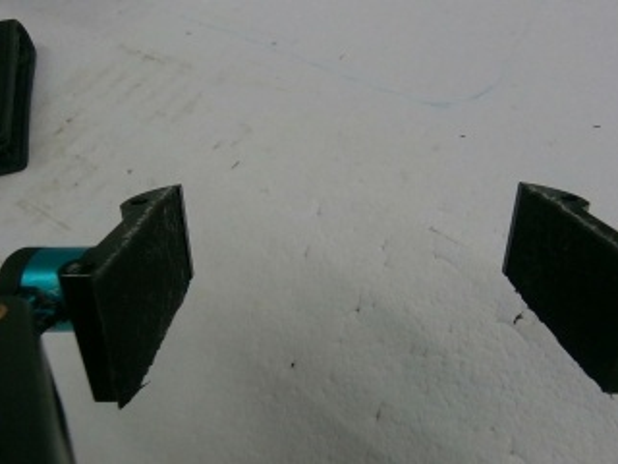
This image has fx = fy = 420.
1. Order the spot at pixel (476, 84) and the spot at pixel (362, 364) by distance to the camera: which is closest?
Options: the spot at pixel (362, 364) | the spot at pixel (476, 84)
the spot at pixel (362, 364)
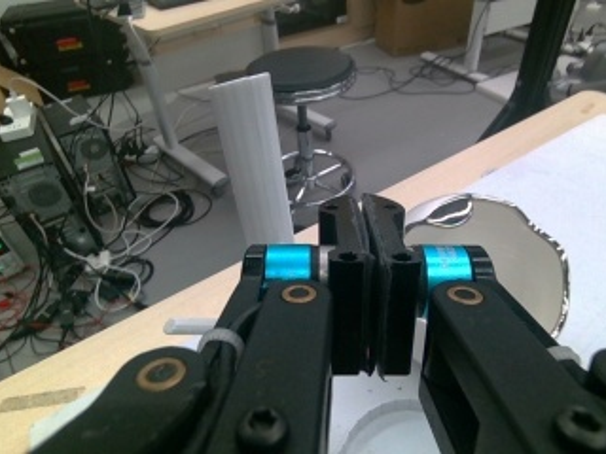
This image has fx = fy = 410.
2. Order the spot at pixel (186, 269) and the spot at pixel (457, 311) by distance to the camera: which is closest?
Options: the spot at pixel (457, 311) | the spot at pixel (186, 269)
the spot at pixel (457, 311)
